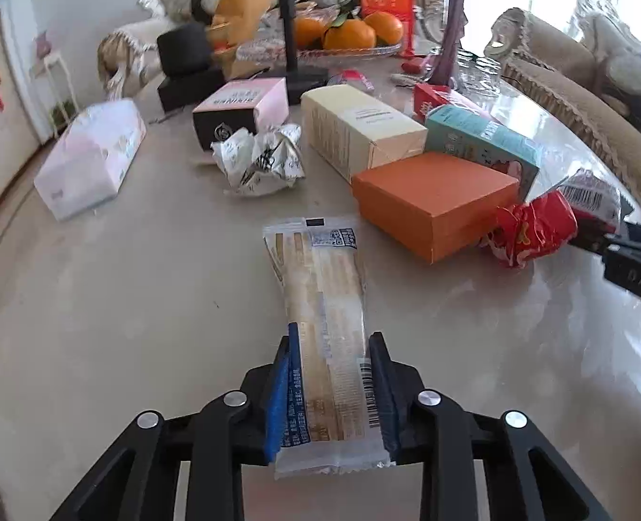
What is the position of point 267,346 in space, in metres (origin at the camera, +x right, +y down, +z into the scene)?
(-0.024, 0.039, 0.128)

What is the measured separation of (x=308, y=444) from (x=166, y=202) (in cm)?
19.6

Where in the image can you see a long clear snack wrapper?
[322,308]

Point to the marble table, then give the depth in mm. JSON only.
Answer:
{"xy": [141, 299], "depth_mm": 147}

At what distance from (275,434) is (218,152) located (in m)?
0.164

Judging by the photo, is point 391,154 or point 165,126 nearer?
point 391,154

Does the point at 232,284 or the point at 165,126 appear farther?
the point at 165,126

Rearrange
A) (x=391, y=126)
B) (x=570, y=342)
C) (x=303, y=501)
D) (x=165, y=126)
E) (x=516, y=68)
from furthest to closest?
(x=516, y=68)
(x=165, y=126)
(x=391, y=126)
(x=570, y=342)
(x=303, y=501)

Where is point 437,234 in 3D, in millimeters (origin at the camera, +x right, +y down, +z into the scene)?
(49, -11, 117)

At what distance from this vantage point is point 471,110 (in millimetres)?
210

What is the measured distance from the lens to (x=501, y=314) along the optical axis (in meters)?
0.129

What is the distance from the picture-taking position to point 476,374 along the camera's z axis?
112mm

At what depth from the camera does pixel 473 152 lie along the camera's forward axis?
0.526 feet

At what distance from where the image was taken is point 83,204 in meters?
0.205

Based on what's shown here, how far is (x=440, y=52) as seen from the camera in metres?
0.289

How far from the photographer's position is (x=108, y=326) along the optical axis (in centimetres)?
13.6

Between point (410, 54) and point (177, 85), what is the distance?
408 millimetres

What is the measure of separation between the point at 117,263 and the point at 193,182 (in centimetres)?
8.8

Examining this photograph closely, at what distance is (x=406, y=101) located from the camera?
29.7cm
